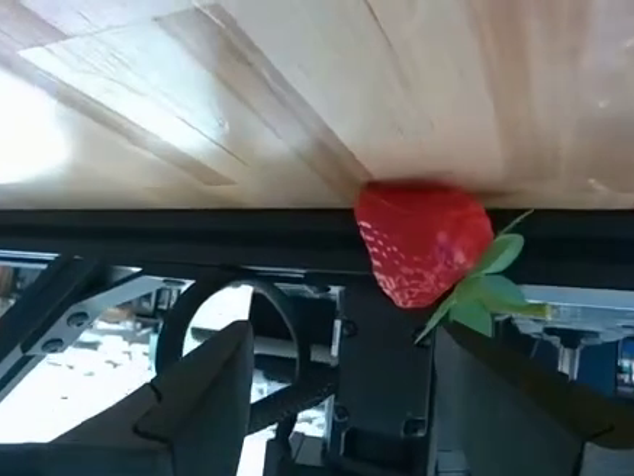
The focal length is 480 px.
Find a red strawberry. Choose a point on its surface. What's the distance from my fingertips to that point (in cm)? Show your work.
Where the fingertips would meet: pixel (357, 341), depth ≈ 10.9 cm
Red strawberry: pixel (424, 224), depth ≈ 11.6 cm
Forward = object depth - fingertip depth = 11.6 - 10.9 = 0.7 cm
Right of the fingertips ≈ 1.7 cm
Down from the fingertips ≈ -2.7 cm
Distance = √(forward² + right² + down²) = √(0.7² + 1.7² + (-2.7)²) = 3.3 cm
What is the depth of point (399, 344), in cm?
13.5
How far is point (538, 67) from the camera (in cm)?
6.8
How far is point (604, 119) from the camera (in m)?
0.080
